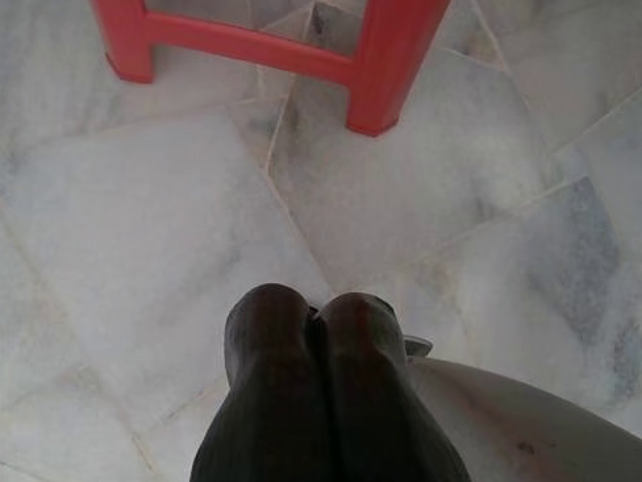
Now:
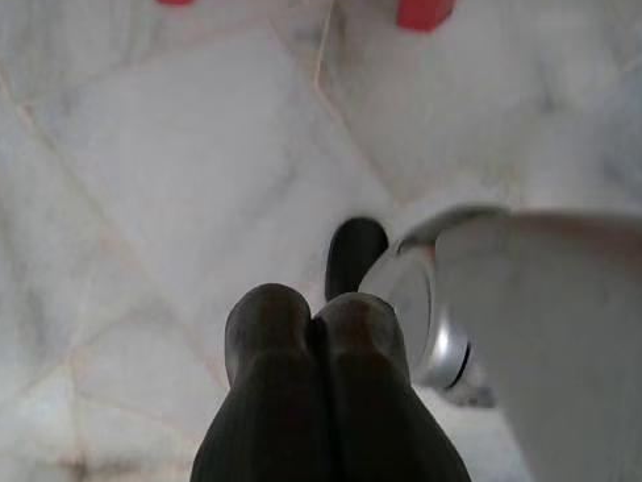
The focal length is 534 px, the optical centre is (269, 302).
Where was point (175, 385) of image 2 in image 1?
[96, 457]
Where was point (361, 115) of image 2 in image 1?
[306, 206]
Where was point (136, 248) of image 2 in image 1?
[70, 314]
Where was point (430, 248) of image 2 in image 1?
hidden
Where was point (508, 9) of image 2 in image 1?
[448, 126]
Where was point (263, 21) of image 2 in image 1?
[220, 108]
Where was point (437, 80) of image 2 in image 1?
[380, 182]
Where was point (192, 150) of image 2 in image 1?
[138, 223]
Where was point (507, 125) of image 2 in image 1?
[442, 230]
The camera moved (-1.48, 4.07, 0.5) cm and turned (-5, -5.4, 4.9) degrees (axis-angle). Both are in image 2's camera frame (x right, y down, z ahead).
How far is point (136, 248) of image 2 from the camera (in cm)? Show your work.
In image 1: (70, 314)
Lens distortion: small
With the camera's turn undone = (70, 314) rotated by (5, 5.4, -4.9) degrees = (125, 282)
Parallax in y = 282 - 248 = 34 px
Pixels from centre = 282 - 302 = -20 px
Depth = (focal length * move down - pixels from centre * move ahead) / parallax = (534 * 4.07 - (-20) * 0.5) / 34 = (2173.38 - (-10)) / 34 = 2183.38 / 34 = 64.2 cm
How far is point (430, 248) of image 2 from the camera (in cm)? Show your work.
In image 1: hidden, so can't triangulate
Depth by eye ~ 27.7 cm
